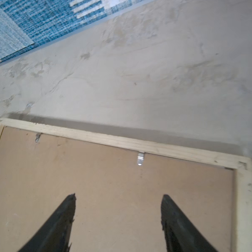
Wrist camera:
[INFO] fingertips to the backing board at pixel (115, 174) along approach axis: 4 inches
